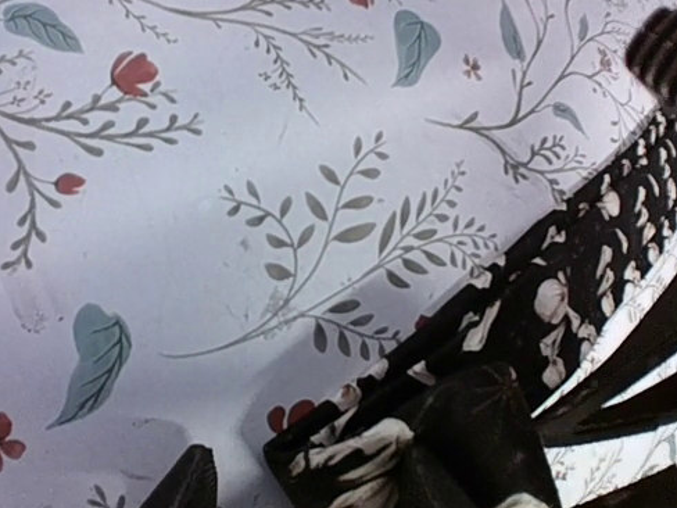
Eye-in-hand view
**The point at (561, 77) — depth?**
Seen from the camera, the point at (561, 77) lies at a depth of 18.9 cm.

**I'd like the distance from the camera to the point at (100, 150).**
Looking through the camera, the point at (100, 150) is about 9.3 cm away.

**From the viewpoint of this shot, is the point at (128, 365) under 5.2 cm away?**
no

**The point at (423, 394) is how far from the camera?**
The camera sees the point at (423, 394) at a depth of 9.5 cm.

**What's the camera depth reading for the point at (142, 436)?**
Along the camera's viewing axis, the point at (142, 436) is 9.1 cm out.

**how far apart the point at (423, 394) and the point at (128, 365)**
The 3D distance between the point at (423, 394) and the point at (128, 365) comes to 6.2 cm.

